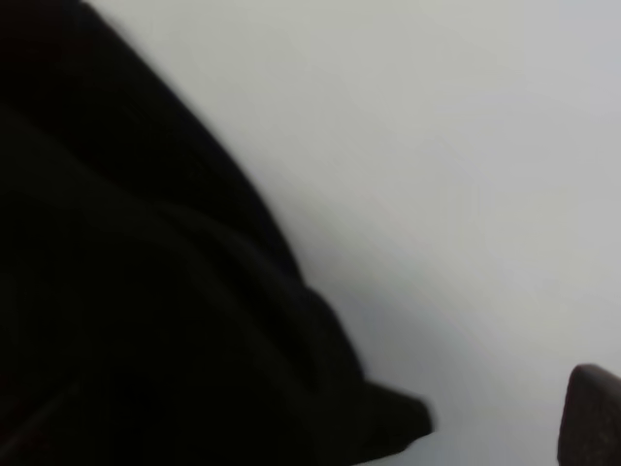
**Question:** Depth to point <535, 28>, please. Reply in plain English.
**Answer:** Around 0.188 m.

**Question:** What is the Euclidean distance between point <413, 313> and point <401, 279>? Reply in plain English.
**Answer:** It's about 0.012 m.

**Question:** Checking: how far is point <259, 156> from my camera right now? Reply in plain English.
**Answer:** Looks like 0.177 m.

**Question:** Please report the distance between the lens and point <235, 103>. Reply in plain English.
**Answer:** 0.174 m.

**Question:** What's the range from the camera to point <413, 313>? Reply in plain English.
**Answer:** Its depth is about 0.193 m.

